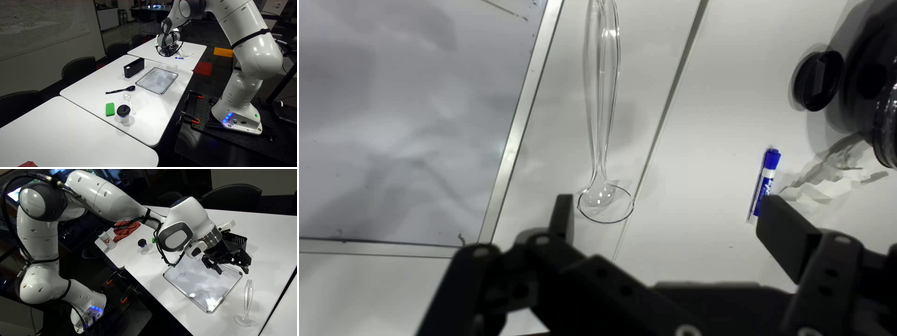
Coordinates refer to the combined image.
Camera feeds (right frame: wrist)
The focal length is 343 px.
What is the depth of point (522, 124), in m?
0.306
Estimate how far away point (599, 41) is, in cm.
31.6
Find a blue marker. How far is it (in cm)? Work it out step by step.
Position in the image: (764, 181)
Opposite edges: (753, 218), (774, 149)
Size in the image = sqrt((774 - 753)^2 + (218 - 149)^2) = 72 px
Physical size: about 11.2 cm
Depth = focal length * physical size / size in the image = 343 * 11.2 / 72 = 53.4 cm
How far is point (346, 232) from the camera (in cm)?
27.5
